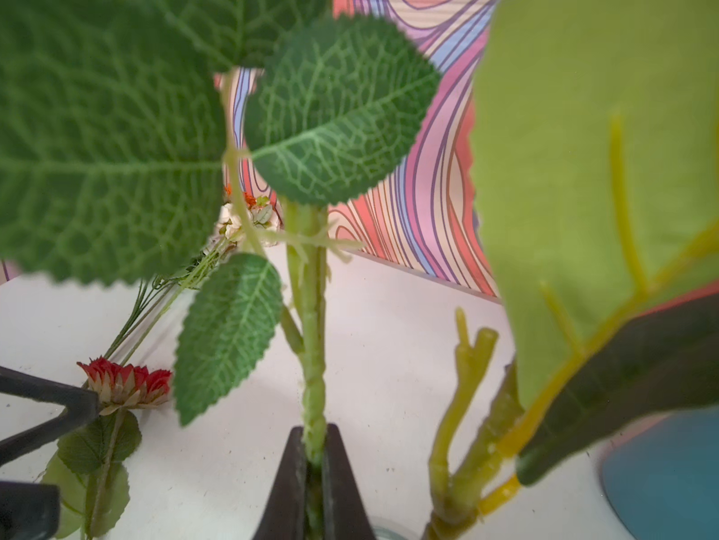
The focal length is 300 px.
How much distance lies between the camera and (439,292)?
51.9cm

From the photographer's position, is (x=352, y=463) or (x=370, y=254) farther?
(x=370, y=254)

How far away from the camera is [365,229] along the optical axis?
23.04 inches

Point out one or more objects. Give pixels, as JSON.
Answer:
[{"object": "peach-flower stem", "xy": [311, 304]}]

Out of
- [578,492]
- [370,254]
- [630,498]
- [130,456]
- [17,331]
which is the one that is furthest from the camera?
[370,254]

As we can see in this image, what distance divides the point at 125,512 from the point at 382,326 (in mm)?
338

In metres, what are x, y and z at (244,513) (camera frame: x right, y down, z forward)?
(-0.105, 0.205, 0.260)

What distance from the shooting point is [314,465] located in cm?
7.5

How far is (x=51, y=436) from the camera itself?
15.0 cm

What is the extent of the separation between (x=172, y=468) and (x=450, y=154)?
50.7 cm

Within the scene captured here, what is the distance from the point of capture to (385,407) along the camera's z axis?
0.355 metres

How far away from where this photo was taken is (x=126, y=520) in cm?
23.9

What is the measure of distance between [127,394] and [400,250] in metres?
0.458

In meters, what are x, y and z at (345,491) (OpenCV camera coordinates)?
(-0.003, 0.045, 0.066)

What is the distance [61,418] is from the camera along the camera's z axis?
0.153 metres

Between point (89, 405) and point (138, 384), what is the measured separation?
0.432ft

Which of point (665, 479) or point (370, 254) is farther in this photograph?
point (370, 254)

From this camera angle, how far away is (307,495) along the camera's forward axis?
6.6 cm
